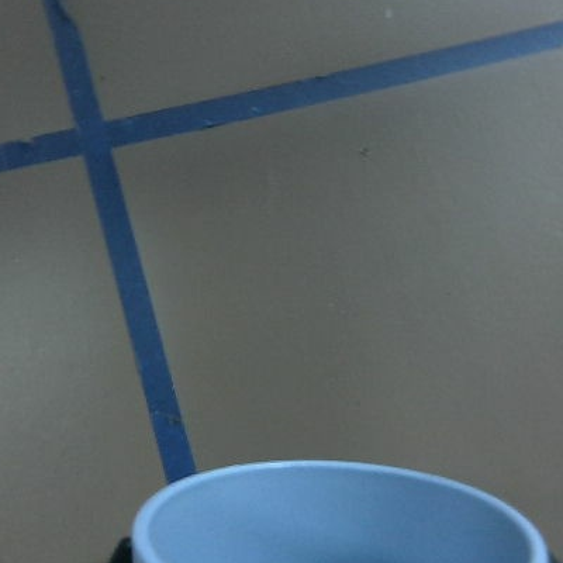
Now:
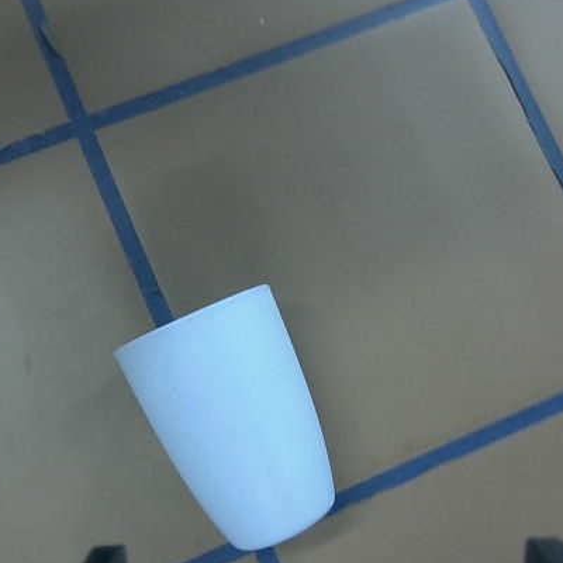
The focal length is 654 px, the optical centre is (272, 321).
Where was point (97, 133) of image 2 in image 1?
[116, 152]
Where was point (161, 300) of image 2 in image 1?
[179, 434]
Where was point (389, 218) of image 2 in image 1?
[544, 345]
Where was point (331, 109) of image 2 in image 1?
[477, 163]
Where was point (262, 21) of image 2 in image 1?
[390, 15]
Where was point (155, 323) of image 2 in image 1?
[166, 466]
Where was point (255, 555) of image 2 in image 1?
out of view
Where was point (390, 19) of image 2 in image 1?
out of view
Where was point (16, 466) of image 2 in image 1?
out of view
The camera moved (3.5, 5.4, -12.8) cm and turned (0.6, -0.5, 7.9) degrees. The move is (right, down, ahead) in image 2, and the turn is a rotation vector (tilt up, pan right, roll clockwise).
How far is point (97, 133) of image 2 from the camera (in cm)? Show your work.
Same point in image 1: (116, 152)
Lens distortion: small
Without the rotation = (116, 152) rotated by (-0.6, 0.5, -7.9) degrees = (101, 182)
Shift in y = 182 - 133 = 49 px
Pixels from centre = 182 - 321 = -139 px
Depth = (focal length * move down - pixels from centre * move ahead) / shift = (654 * 5.4 - (-139) * (-12.8)) / 49 = (3531.6 - 1779.2) / 49 = 1752.4 / 49 = 35.8 cm
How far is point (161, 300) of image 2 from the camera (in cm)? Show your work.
Same point in image 1: (179, 434)
Lens distortion: small
Without the rotation = (179, 434) rotated by (-0.6, 0.5, -7.9) degrees = (202, 452)
Shift in y = 452 - 300 = 152 px
Pixels from centre = 452 - 321 = 131 px
Depth = (focal length * move down - pixels from centre * move ahead) / shift = (654 * 5.4 - 131 * (-12.8)) / 152 = (3531.6 - (-1676.8)) / 152 = 5208.4 / 152 = 34.3 cm
